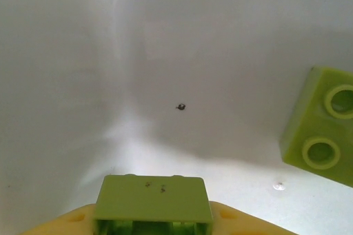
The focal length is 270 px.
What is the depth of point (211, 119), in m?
0.11
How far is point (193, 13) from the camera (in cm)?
10.5
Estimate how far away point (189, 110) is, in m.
0.11
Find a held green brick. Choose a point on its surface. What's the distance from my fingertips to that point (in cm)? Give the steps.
Where the fingertips would meet: pixel (150, 217), depth ≈ 9.3 cm
Held green brick: pixel (152, 222), depth ≈ 7.6 cm
Forward = object depth - fingertip depth = 7.6 - 9.3 = -1.7 cm
Right of the fingertips ≈ 0.0 cm
Down from the fingertips ≈ -0.5 cm
Distance = sqrt(forward^2 + right^2 + down^2) = sqrt((-1.7)^2 + 0.0^2 + (-0.5)^2) = 1.8 cm
